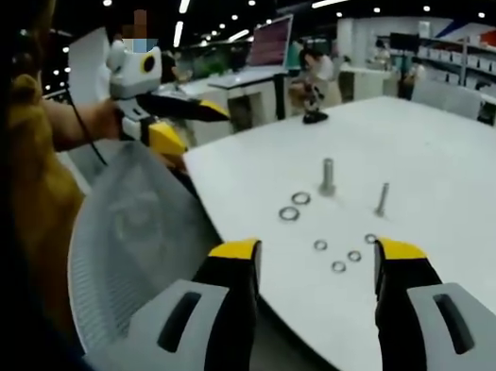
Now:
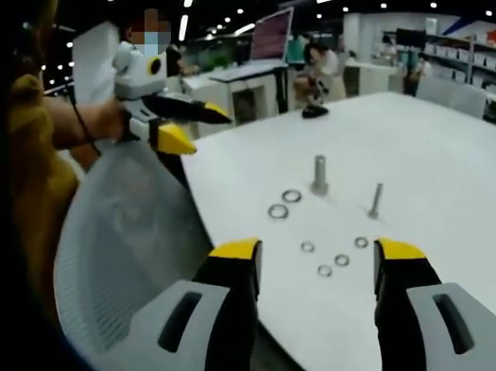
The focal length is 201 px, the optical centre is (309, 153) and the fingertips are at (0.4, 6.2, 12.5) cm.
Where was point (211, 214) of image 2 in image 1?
[221, 218]
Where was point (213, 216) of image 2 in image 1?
[223, 220]
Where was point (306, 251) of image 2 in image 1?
[319, 249]
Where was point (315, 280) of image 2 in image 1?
[328, 276]
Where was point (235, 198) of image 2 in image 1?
[245, 202]
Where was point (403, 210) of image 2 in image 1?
[408, 209]
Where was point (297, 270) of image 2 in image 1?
[310, 267]
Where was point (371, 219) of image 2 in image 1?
[378, 217]
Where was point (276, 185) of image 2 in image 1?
[284, 188]
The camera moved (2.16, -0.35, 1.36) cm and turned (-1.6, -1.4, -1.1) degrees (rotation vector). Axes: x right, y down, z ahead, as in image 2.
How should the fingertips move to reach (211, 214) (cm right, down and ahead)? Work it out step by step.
In image 1: (221, 218)
Lens distortion: too large to triangulate
Depth by eye ≈ 29.0 cm
Right of the camera ≈ -16.1 cm
Down from the camera ≈ 10.1 cm
Offset = (right, down, depth) - fingertips = (-16.1, 10.1, 29.0) - (0.4, 6.2, 12.5) = (-16.5, 3.9, 16.5) cm
Between the fingers? no
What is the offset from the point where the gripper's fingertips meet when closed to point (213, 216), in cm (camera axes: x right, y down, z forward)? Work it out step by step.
In image 1: (223, 220)
Lens distortion: too large to triangulate
Depth by eye ≈ 28.7 cm
Right of the camera ≈ -15.6 cm
Down from the camera ≈ 10.2 cm
Offset = (right, down, depth) - fingertips = (-15.6, 10.2, 28.7) - (0.4, 6.2, 12.5) = (-16.0, 4.0, 16.2) cm
Between the fingers? no
